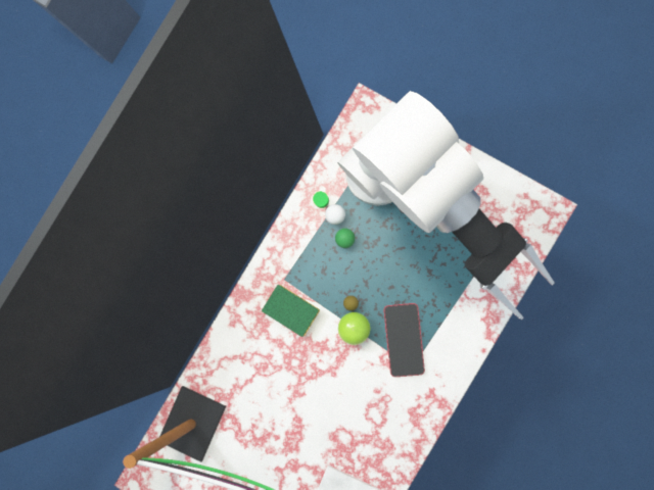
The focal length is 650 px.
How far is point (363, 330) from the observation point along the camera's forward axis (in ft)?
4.322

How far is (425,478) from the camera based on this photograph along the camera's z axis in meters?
2.170

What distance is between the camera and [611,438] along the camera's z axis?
2.124m

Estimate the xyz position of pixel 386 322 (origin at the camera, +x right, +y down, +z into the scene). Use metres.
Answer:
(0.125, 0.161, 1.362)

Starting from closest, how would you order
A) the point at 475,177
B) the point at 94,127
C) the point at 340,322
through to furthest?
the point at 475,177 → the point at 340,322 → the point at 94,127

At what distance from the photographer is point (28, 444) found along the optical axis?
2.313 meters

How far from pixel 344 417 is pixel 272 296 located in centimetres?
29.3

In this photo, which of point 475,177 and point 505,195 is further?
point 505,195

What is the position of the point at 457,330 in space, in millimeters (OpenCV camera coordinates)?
(270, 177, 1355)

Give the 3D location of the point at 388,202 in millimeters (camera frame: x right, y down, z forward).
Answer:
(130, -89, 1376)

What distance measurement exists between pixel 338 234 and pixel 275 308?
204mm

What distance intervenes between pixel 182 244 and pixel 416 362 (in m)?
0.637

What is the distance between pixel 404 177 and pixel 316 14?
163.1 cm

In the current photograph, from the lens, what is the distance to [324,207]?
140.4cm

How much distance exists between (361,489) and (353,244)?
19.76 inches

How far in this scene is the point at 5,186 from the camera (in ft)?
7.893

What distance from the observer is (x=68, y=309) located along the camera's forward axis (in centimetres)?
121.8

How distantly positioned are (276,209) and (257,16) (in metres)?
1.057

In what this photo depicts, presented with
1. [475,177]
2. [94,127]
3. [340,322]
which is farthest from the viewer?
[94,127]

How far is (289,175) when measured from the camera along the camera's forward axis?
2176 mm

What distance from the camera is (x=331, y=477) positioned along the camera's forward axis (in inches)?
52.74

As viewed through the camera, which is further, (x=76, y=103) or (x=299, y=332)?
(x=76, y=103)
